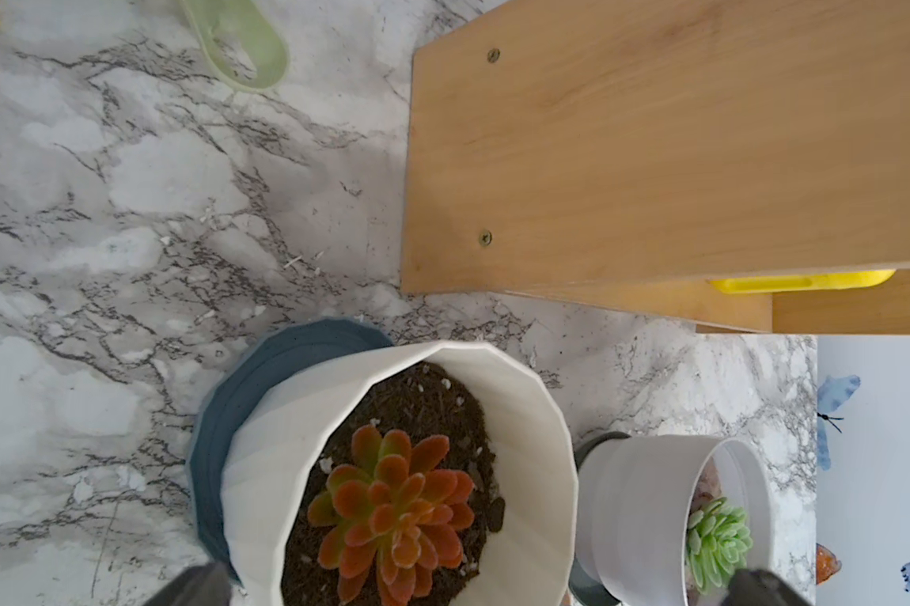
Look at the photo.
Q: What forward distance along the gripper's pointing direction separates the fingertips from the succulent at x=392, y=509, in inches? Leave out the unit.
A: 3.3
Q: So is the succulent at x=392, y=509 left of the fingers, or right of them?
A: left
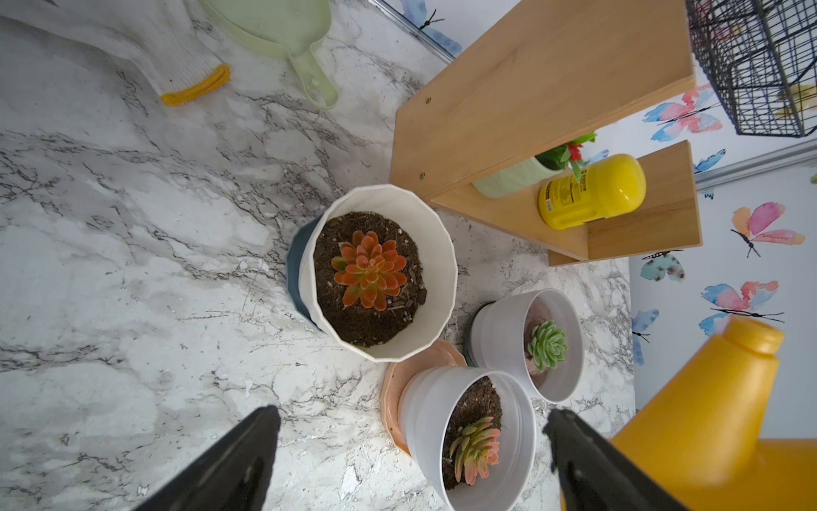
Q: What forward distance along the gripper's pointing direction separates the fingertips from the peach saucer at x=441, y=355, in inches? Leave out the unit.
A: 9.2
Q: So is the succulent at x=370, y=265 left of the fingers, or right of them?
A: left
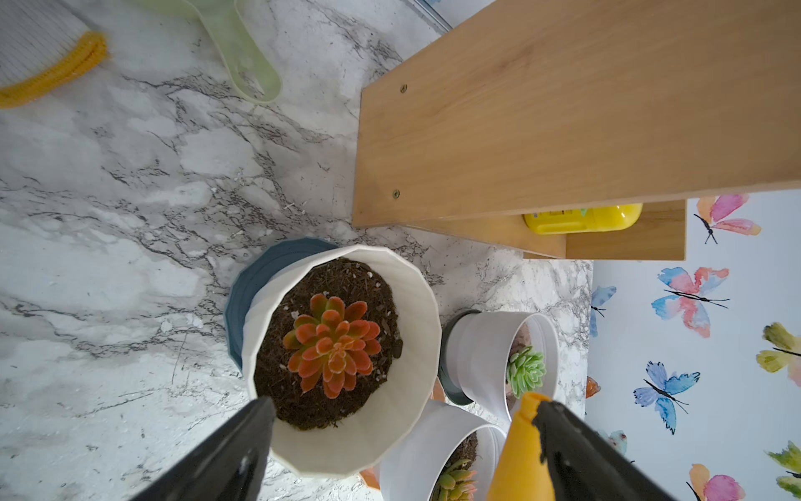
Q: What forward distance along the gripper's pointing direction separates the fingertips from the succulent at x=332, y=338, in inches? Leave out the unit.
A: 3.3
Q: So is the succulent at x=332, y=338 left of the fingers, or right of them?
A: left
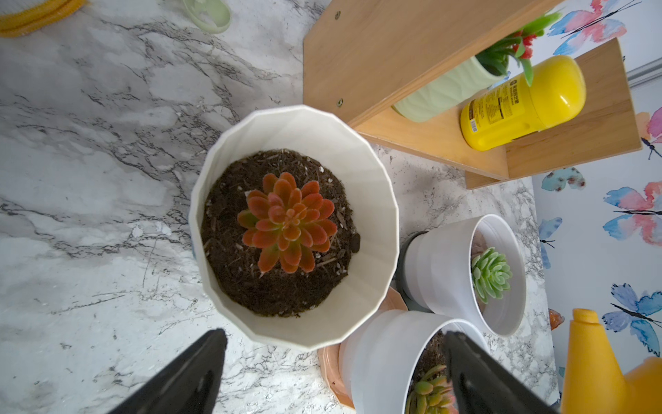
Q: What forward distance along the gripper's pointing direction separates the fingertips from the succulent at x=290, y=227, in inches? Leave out the unit.
A: 2.6
Q: So is the succulent at x=290, y=227 left of the fingers, or right of them?
A: left
